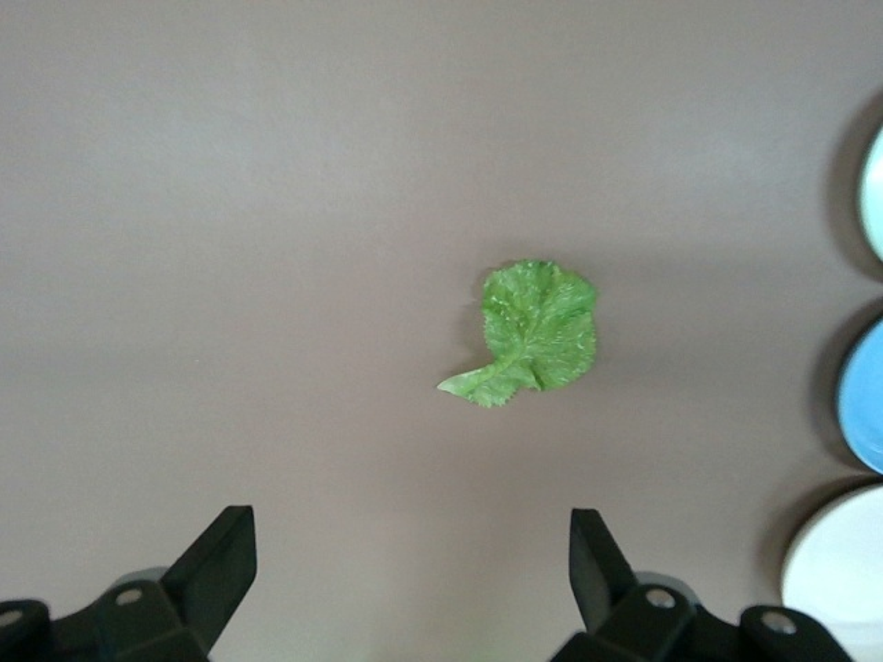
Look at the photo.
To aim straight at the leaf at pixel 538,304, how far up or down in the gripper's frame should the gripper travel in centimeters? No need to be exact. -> up: 6 cm
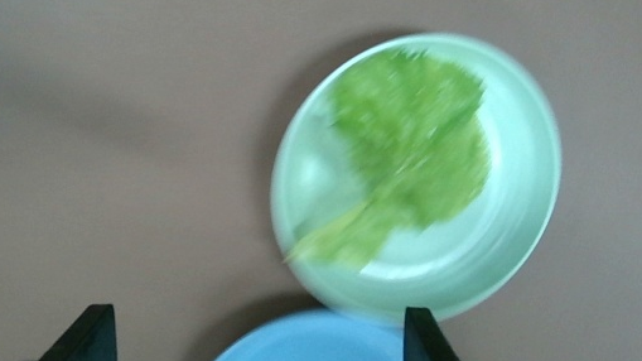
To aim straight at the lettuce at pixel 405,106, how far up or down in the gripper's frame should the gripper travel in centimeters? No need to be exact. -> up: 8 cm
